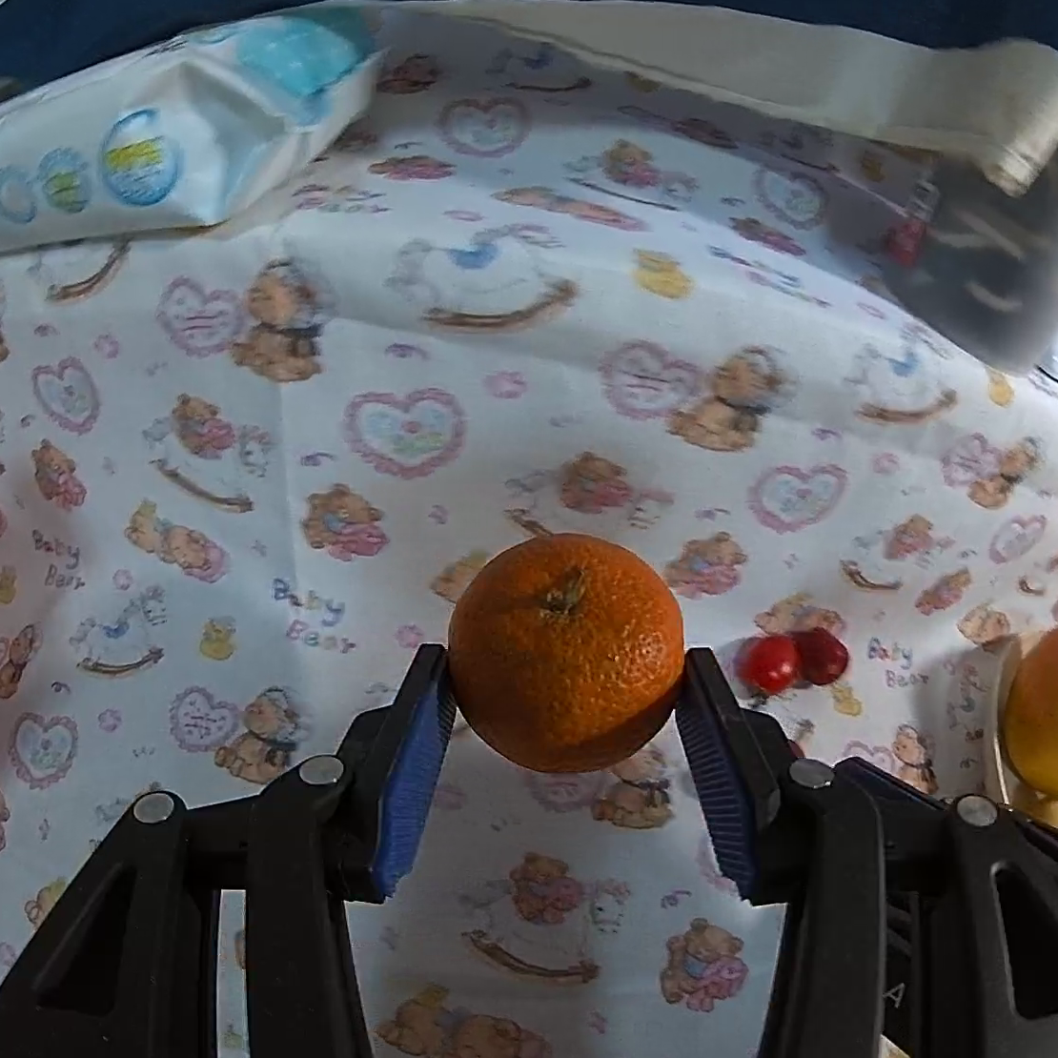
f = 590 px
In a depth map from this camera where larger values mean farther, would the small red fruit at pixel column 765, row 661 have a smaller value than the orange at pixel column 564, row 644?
no

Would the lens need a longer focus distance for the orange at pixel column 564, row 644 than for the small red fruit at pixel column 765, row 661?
no

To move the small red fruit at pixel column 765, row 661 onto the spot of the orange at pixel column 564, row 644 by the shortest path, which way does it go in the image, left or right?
left

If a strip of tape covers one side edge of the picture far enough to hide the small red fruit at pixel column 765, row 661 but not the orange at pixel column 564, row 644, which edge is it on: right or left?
right

